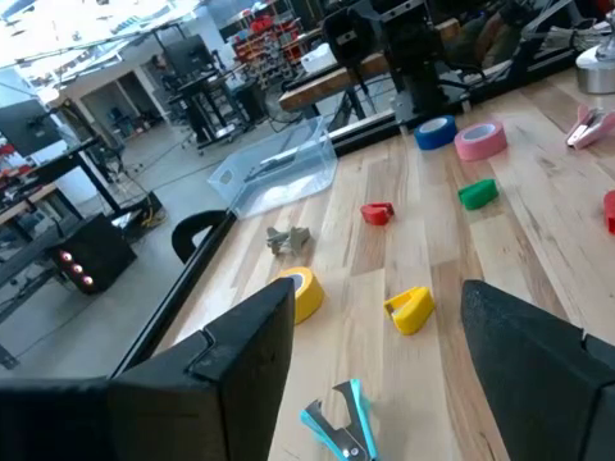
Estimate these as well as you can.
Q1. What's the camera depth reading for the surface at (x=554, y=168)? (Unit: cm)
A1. approximately 41.1 centimetres

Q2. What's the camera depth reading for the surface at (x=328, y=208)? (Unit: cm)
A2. approximately 59.2 centimetres

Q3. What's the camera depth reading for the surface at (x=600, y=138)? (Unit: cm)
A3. approximately 41.5 centimetres

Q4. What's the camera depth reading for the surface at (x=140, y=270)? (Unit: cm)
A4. approximately 348.0 centimetres

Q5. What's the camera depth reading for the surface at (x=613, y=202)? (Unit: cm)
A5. approximately 30.4 centimetres

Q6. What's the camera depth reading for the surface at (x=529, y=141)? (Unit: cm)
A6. approximately 48.3 centimetres

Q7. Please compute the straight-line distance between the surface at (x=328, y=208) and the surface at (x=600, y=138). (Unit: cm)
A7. approximately 33.9 centimetres

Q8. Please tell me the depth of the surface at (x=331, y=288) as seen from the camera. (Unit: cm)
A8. approximately 42.2 centimetres

